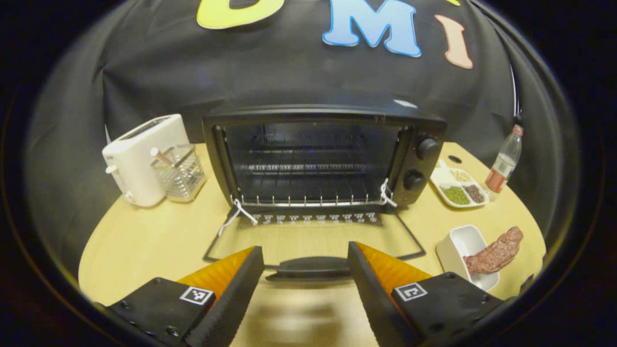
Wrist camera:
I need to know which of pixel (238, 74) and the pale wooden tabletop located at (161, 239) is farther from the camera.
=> pixel (238, 74)
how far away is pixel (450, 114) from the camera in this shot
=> 534 mm
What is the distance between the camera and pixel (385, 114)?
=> 203 mm
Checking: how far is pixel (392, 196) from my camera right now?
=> 288 mm
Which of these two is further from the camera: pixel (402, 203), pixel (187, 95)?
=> pixel (187, 95)
